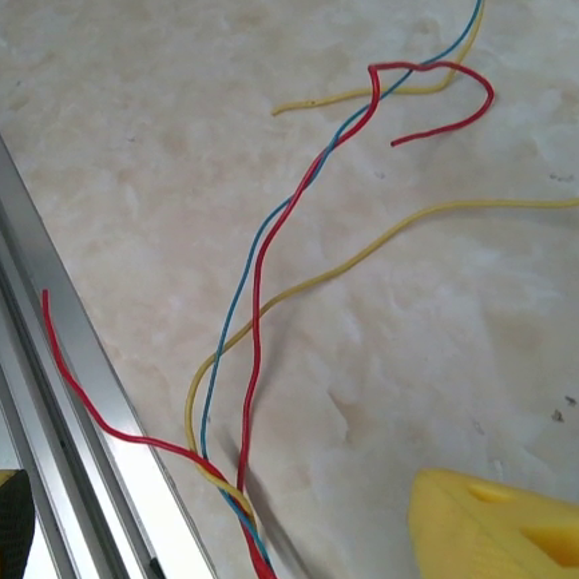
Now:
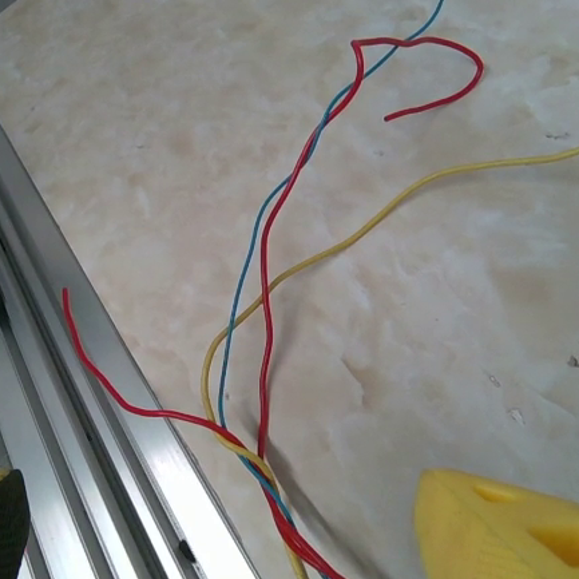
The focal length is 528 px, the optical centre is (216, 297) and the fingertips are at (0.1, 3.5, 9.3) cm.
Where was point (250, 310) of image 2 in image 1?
[240, 335]
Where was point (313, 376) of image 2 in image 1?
[297, 405]
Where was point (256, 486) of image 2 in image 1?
[233, 517]
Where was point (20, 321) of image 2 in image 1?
out of view
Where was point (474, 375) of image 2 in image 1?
[459, 420]
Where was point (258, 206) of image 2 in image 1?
[255, 222]
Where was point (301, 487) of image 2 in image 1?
[278, 519]
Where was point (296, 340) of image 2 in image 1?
[282, 366]
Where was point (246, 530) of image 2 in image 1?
[221, 559]
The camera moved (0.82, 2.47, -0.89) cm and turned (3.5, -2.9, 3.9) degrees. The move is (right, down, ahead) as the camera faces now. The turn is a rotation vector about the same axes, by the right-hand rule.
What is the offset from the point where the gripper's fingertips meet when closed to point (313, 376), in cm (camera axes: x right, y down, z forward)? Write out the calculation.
Same point in image 1: (297, 405)
Lens distortion: small
With the camera's turn undone = (297, 405) rotated by (-3.5, 2.9, -3.9) degrees = (334, 433)
Parallax in y = 433 − 376 = 57 px
Pixels from centre = 433 − 297 = 136 px
Depth = (focal length × move down − pixels from centre × move ahead) / parallax = (528 × 2.47 − 136 × (-0.89)) / 57 = (1304.16 − (-121.04)) / 57 = 1425.2 / 57 = 25.0 cm
Right of the camera = (x − centre x) × depth / focal length = (313 − 216) × 25.0 / 528 = 4.6 cm
Down from the camera = (y − centre y) × depth / focal length = (376 − 297) × 25.0 / 528 = 3.7 cm
From the fingertips = (right, down, depth) − fingertips = (4.6, 3.7, 25.0) − (0.1, 3.5, 9.3) = (4.5, 0.2, 15.7) cm
Between the fingers? no
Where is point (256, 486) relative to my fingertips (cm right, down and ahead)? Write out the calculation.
Same point in image 1: (233, 517)
Lens distortion: small
With the camera's turn undone = (233, 517) rotated by (-3.5, 2.9, -3.9) degrees = (277, 554)
Parallax in y = 554 − 486 = 68 px
Pixels from centre = 554 − 297 = 257 px
Depth = (focal length × move down − pixels from centre × move ahead) / parallax = (528 × 2.47 − 257 × (-0.89)) / 68 = (1304.16 − (-228.73)) / 68 = 1532.89 / 68 = 22.5 cm
Right of the camera = (x − centre x) × depth / focal length = (256 − 216) × 22.5 / 528 = 1.7 cm
Down from the camera = (y − centre y) × depth / focal length = (486 − 297) × 22.5 / 528 = 8.1 cm
From the fingertips = (right, down, depth) − fingertips = (1.7, 8.1, 22.5) − (0.1, 3.5, 9.3) = (1.6, 4.6, 13.2) cm
Between the fingers? no
